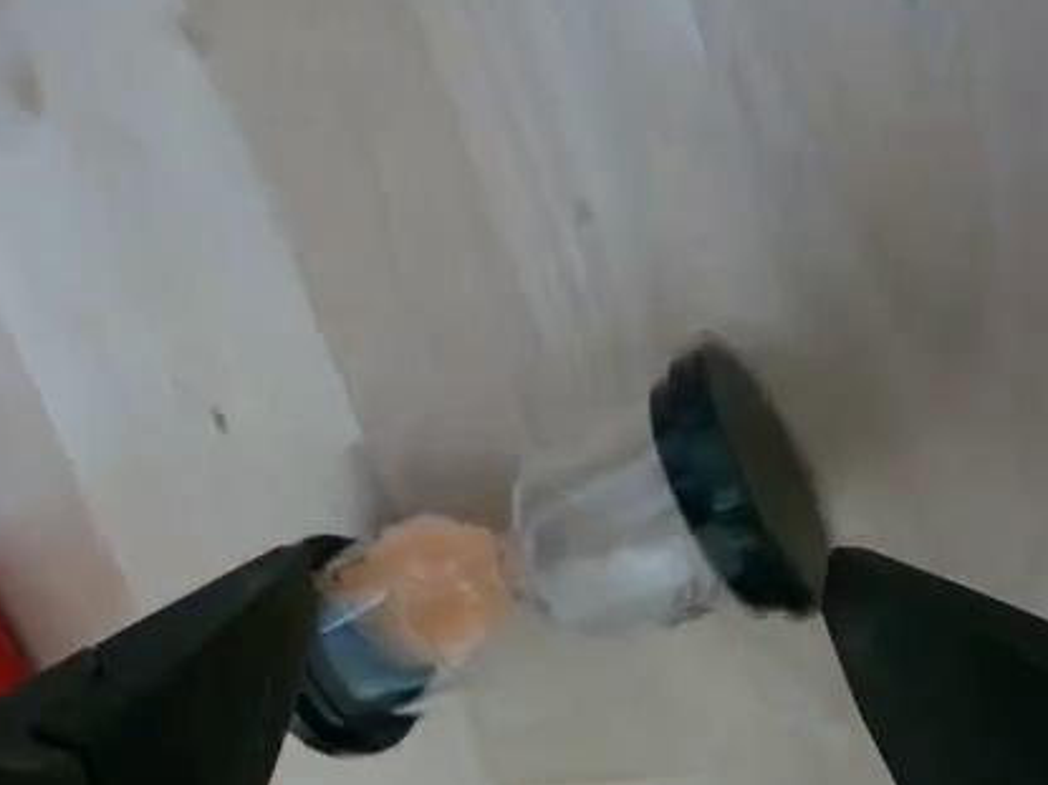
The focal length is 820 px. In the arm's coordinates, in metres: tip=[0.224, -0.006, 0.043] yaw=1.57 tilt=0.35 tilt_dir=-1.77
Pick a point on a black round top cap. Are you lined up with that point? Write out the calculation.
Black round top cap: at (728, 453)
Where the gripper would land: (596, 527)
Error right in the image ≈ 0.018 m
Error up in the image ≈ 0.015 m
Image right, in the arm's axes = (cos(yaw), sin(yaw)) = (cos(1.57), sin(1.57)) = (0.001, 1.000)
Image up, in the arm's axes = (-sin(yaw), cos(yaw)) = (-1.000, 0.001)
Move = error right · image right + error up · image up = 0.018 · (0.001, 1.000) + 0.015 · (-1.000, 0.001) = (-0.015, 0.018) m
Target = tip + move = (0.224, -0.006) + (-0.015, 0.018) = (0.209, 0.012) m
Distance to move = √((-0.015)² + 0.018²) = 0.023 m
Lined up (within 0.02 m)? 0.023 ≥ 0.02, so no
